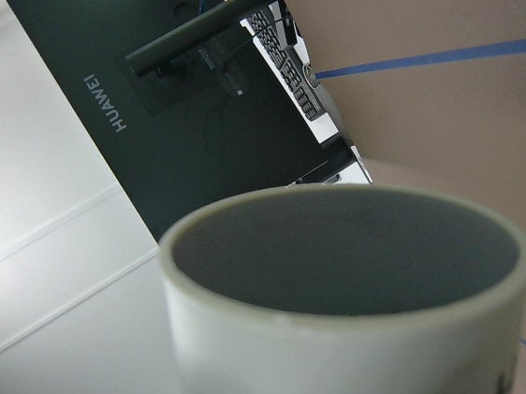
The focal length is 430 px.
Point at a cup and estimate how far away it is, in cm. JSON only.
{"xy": [335, 300], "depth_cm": 14.4}
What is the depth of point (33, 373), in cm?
234.3
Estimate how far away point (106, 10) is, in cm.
72.4
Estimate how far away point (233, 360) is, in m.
0.078
